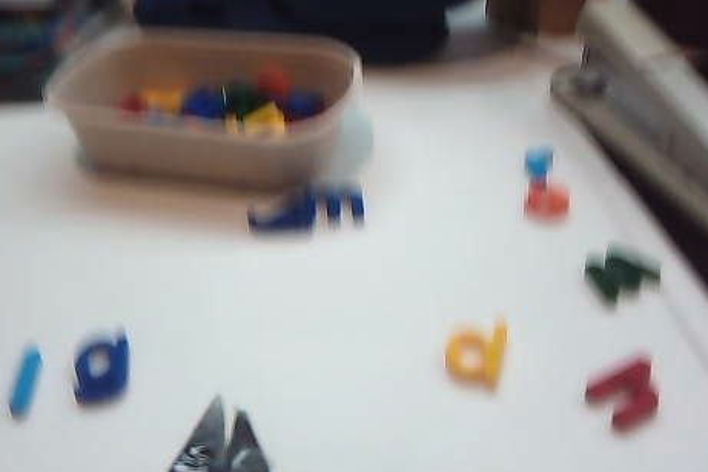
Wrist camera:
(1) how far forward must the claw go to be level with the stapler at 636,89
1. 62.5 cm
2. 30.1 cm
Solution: 2.
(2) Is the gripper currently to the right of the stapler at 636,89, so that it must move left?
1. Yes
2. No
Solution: 2.
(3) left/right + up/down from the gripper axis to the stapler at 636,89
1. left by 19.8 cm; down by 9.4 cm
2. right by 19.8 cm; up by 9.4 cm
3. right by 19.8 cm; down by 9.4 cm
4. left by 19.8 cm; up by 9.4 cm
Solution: 3.
